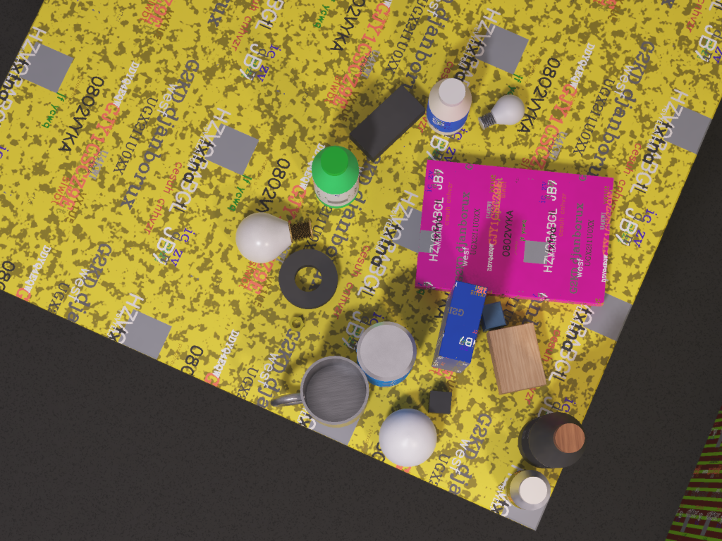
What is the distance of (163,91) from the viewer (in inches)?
73.29

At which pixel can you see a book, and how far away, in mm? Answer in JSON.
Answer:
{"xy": [515, 232], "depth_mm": 1816}

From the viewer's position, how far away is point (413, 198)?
1.844m

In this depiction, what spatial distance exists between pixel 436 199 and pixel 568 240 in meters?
0.162

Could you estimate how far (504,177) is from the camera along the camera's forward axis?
182.5 centimetres

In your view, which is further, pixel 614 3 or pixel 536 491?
pixel 614 3

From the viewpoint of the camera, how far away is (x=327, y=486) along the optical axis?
269.5 cm

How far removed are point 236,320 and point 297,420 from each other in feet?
0.452

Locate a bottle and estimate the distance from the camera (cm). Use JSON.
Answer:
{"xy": [335, 176], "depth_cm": 171.0}

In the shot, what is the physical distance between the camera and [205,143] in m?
1.853

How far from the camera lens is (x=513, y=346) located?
1782 mm

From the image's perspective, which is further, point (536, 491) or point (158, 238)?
point (158, 238)

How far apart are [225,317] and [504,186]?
36.3 cm

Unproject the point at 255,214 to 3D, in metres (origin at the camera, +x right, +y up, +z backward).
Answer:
(-0.122, 0.065, -1.797)

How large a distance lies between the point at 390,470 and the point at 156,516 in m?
0.414

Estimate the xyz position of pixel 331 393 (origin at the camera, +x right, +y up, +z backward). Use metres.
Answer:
(-0.034, -0.144, -1.810)

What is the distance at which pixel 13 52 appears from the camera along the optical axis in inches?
110.08

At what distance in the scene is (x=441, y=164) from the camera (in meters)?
1.827
